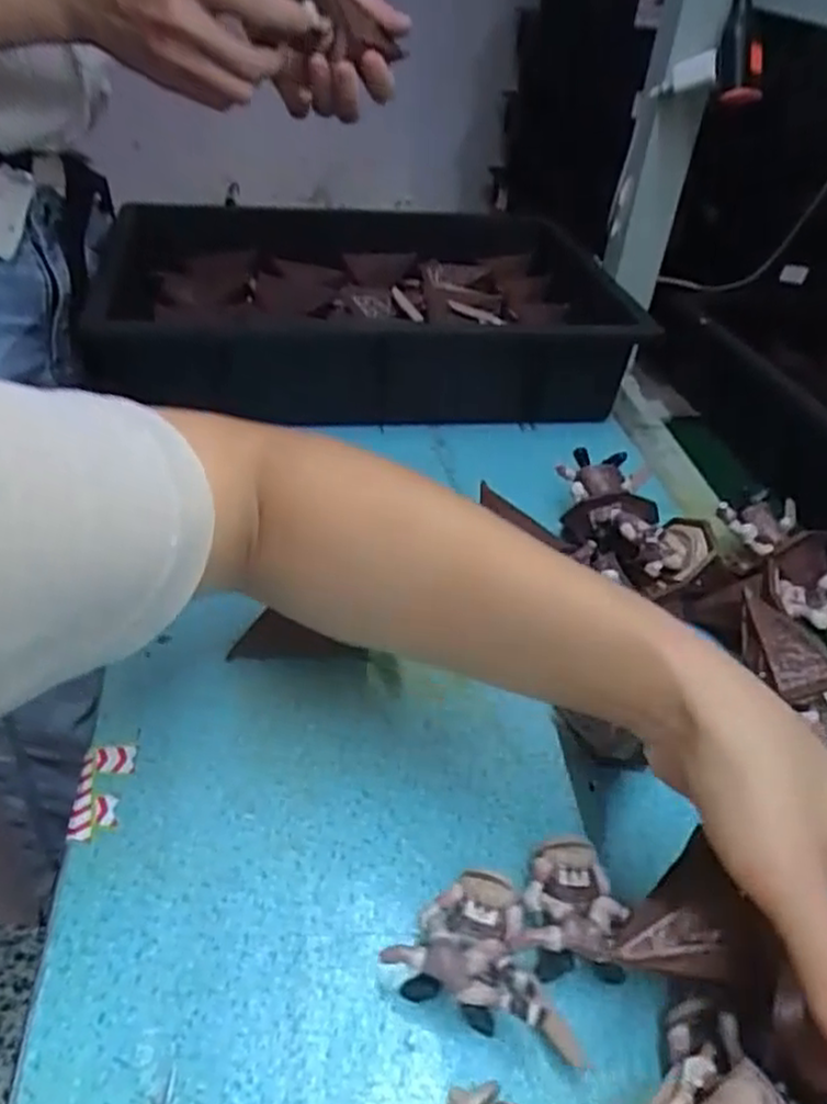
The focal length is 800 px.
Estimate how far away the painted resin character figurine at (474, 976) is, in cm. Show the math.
Edges: (491, 873), (572, 1068)
Actual span ≈ 8.6 cm
Span in pixels = √((572 − 491)² + (1068 − 873)²) = 211 px
Depth = focal length × actual span / span in pixels = 800 × 8.6 / 211 = 32.6 cm
